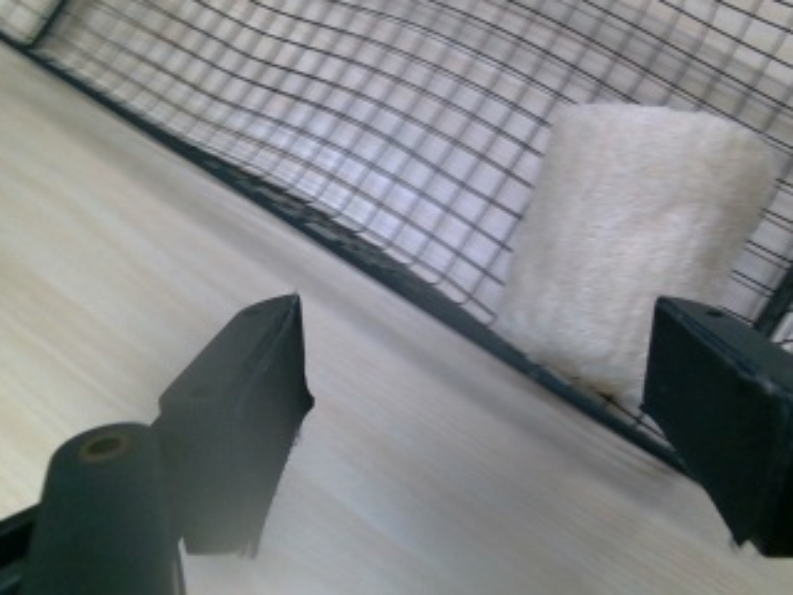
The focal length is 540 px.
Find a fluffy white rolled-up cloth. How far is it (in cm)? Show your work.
Pixel: (635, 234)
Edge pixels: (561, 375), (684, 112)
Size in pixels = √((684 - 561)² + (375 - 112)²) = 290 px
Actual size ≈ 7.8 cm
Distance from the camera = focal length · actual size / size in pixels = 540 · 7.8 / 290 = 14.5 cm
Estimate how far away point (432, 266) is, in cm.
21.8
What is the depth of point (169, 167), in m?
0.253
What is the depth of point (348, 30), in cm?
24.4
